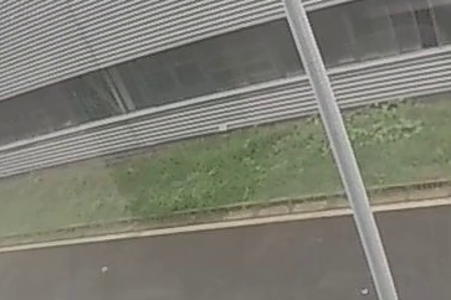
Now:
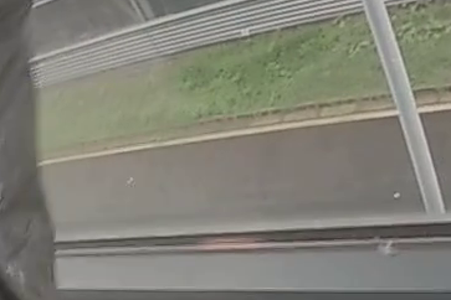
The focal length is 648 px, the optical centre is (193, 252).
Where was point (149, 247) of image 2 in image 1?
out of view
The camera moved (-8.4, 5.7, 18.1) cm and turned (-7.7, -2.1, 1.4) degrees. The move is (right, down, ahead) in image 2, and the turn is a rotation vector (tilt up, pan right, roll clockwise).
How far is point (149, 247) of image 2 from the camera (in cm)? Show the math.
In image 1: out of view, so can't triangulate
Estimated depth ≈ 87.1 cm
